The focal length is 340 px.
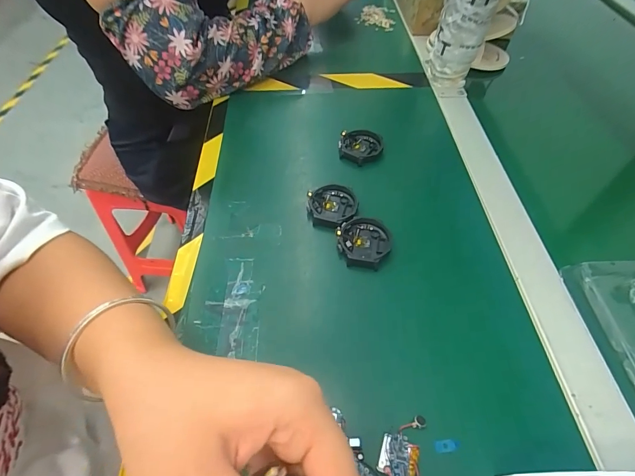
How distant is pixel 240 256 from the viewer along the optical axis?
317 mm

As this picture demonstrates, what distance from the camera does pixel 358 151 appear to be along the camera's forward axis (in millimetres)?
403

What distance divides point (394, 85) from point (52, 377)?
0.515 metres

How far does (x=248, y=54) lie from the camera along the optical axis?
45.7 cm

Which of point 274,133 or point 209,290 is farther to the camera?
point 274,133

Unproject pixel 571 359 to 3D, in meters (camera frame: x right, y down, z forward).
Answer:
(0.193, 0.093, 0.261)

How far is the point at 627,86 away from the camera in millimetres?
750

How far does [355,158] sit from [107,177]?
0.655 meters

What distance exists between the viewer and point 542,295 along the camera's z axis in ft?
0.961

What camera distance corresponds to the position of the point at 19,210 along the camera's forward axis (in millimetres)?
242

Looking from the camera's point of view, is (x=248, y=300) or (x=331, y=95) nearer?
(x=248, y=300)

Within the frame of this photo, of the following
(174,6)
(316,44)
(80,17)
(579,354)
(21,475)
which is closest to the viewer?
(21,475)

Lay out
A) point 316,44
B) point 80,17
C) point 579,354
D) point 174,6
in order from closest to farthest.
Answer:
point 579,354, point 174,6, point 80,17, point 316,44

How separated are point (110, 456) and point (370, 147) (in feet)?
1.315

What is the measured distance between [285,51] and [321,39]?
0.128 metres

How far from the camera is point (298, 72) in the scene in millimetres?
512

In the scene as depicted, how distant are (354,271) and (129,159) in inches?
22.19

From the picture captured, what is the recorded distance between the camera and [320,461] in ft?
0.440

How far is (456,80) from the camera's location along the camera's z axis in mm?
469

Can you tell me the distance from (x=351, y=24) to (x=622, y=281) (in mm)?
514

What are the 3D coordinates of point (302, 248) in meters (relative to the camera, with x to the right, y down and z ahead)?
(-0.014, 0.009, 0.324)

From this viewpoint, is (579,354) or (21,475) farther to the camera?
(579,354)

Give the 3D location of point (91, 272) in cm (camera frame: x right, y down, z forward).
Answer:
(-15.8, 2.4, 24.1)
